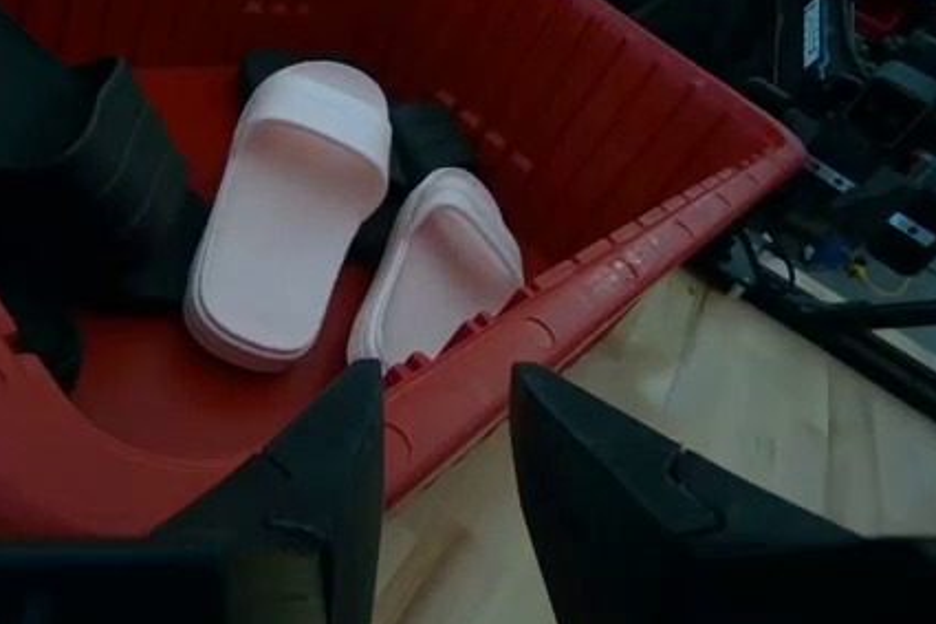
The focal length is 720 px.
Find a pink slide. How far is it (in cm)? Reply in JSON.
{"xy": [302, 190], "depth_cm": 43.9}
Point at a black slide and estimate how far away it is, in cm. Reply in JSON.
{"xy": [42, 157], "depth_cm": 34.2}
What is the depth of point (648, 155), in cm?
55.6
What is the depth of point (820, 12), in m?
0.72
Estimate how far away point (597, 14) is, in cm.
56.1
